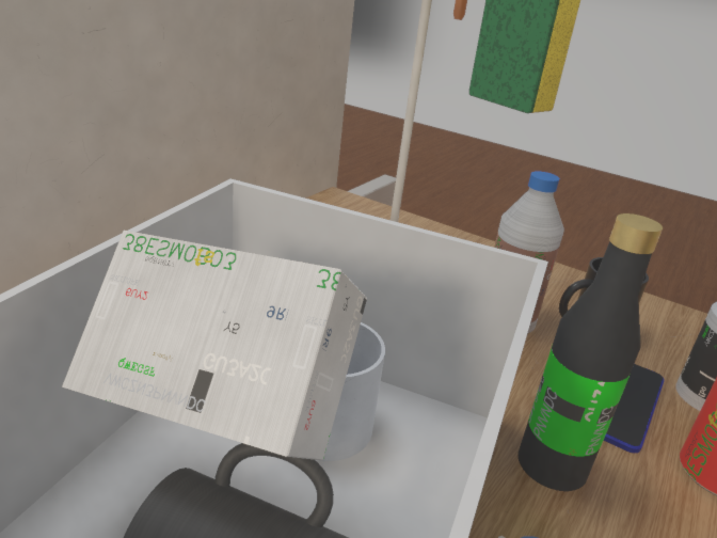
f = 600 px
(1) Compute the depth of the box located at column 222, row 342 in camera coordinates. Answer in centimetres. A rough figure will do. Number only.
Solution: 34
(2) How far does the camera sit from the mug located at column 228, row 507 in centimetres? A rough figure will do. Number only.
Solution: 35
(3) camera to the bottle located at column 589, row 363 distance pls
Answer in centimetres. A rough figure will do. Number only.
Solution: 44
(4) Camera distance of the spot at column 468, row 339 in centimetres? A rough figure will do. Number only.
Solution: 54
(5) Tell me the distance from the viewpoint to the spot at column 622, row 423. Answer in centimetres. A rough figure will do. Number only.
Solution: 57
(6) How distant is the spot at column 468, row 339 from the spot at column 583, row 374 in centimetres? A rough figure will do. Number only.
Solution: 11
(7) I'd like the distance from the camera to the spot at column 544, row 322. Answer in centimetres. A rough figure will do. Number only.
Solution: 73
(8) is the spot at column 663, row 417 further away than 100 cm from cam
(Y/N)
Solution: N
